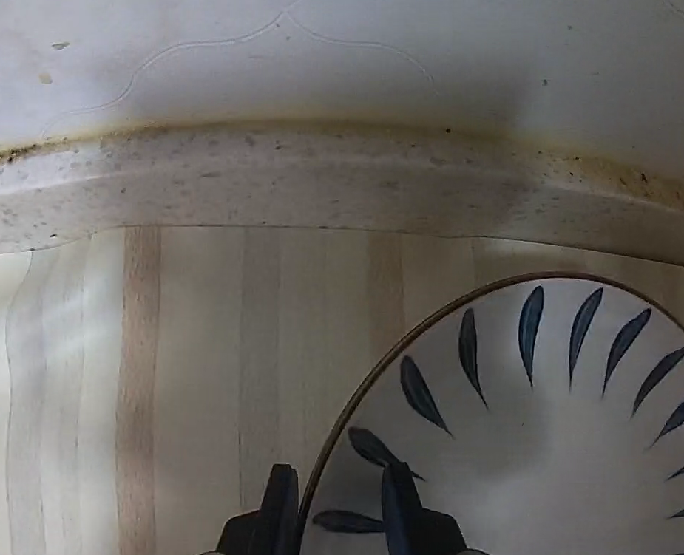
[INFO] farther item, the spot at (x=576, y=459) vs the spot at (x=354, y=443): spot at (x=576, y=459)
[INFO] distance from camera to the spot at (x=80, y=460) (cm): 13.8
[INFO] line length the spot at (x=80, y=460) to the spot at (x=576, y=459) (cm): 18.7
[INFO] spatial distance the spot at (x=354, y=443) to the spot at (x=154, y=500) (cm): 8.1
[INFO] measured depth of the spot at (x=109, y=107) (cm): 14.4
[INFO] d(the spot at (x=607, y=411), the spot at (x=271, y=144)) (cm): 16.0
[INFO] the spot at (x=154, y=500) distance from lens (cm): 13.7
